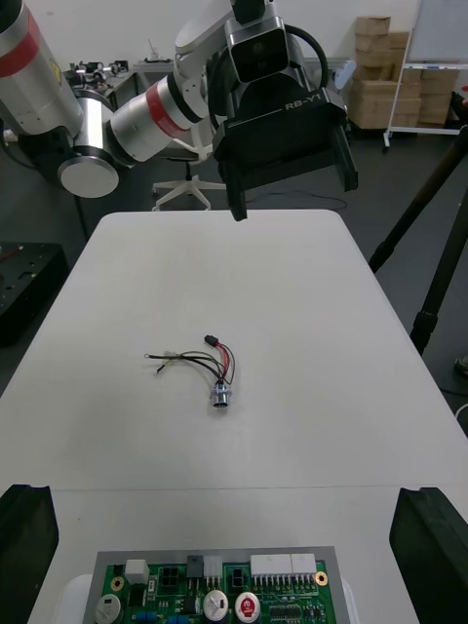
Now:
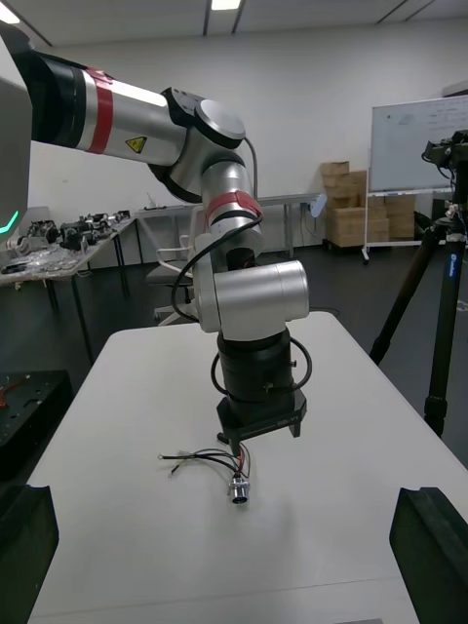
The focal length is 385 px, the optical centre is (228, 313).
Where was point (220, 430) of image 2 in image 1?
[209, 332]
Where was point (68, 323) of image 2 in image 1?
[62, 191]
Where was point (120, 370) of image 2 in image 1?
[110, 258]
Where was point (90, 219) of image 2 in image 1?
[82, 69]
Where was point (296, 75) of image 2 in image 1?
out of view
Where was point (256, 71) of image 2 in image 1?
out of view
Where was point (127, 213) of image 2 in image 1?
[125, 64]
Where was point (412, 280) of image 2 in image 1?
[433, 185]
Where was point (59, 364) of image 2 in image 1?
[54, 236]
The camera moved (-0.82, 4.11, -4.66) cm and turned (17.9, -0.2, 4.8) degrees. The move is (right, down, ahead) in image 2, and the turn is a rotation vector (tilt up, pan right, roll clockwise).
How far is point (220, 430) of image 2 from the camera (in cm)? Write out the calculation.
Match in image 1: (209, 332)
Lens distortion: small
With the camera's turn undone = (209, 332) rotated by (-17.9, 0.2, -4.8) degrees = (216, 460)
Shift in y = 460 - 430 = 30 px
Pixels from centre = 460 - 313 = 147 px
Depth = (focal length * move down - pixels from centre * move ahead) / shift = (385 * 4.11 - 147 * (-4.66)) / 30 = (1582.35 - (-685.02)) / 30 = 2267.37 / 30 = 75.6 cm
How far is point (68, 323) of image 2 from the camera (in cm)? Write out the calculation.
Match in image 1: (62, 191)
Lens distortion: small
With the camera's turn undone = (62, 191) rotated by (-17.9, 0.2, -4.8) degrees = (66, 329)
Shift in y = 329 - 323 = 6 px, too small to triangulate
Estimated depth ≈ 347.4 cm
